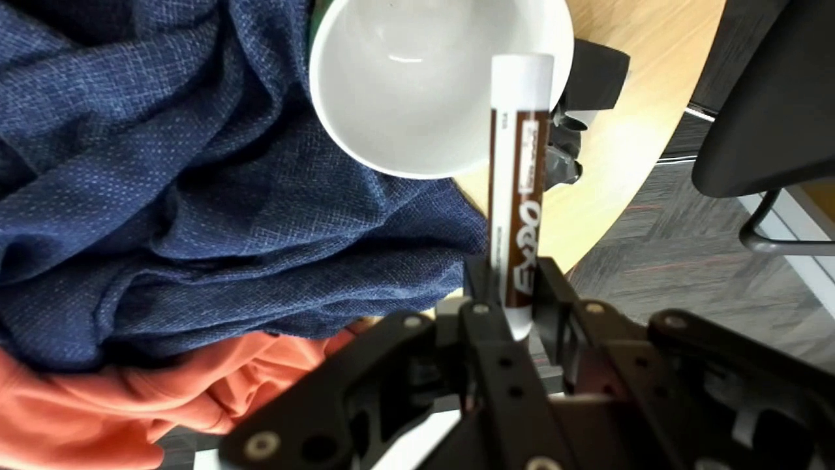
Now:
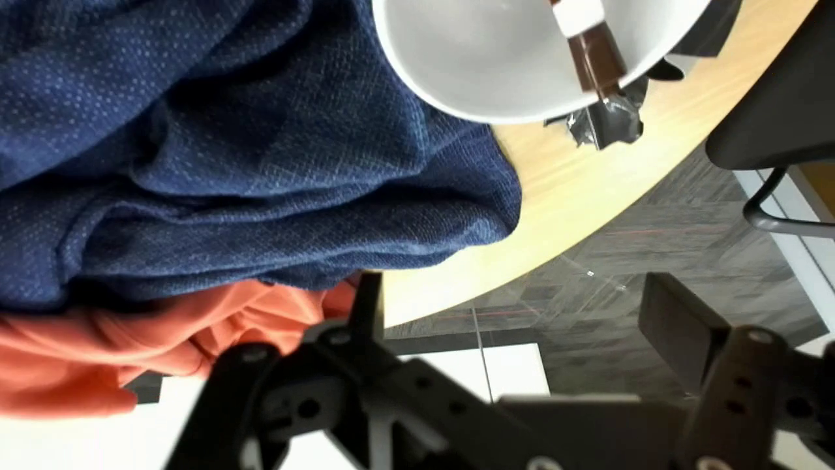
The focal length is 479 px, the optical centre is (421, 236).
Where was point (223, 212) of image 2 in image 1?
[228, 272]
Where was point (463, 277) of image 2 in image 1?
hidden
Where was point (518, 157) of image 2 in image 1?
[484, 204]
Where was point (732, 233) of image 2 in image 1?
[755, 260]
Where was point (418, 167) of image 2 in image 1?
[381, 219]
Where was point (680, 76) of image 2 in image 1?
[584, 126]
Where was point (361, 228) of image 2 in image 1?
[346, 277]
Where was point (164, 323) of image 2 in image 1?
[183, 375]
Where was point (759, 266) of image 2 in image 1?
[791, 293]
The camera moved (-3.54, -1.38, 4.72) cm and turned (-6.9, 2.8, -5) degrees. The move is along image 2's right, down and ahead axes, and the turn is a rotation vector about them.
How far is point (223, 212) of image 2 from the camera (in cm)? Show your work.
In image 1: (228, 272)
Lens distortion: small
With the camera's turn undone = (228, 272) rotated by (6.9, -2.8, 5) degrees = (200, 196)
Shift in x = 200 - 223 = -23 px
Pixels from centre = 200 - 421 = -221 px
Depth = (focal length * move right - pixels from centre * move ahead) / shift = (479 * (-3.54) - (-221) * 4.72) / (-23) = (-1695.66 - (-1043.12)) / (-23) = -652.54 / (-23) = 28.4 cm
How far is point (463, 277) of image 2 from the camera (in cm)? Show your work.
In image 1: hidden, so can't triangulate
Depth ~ 54.6 cm
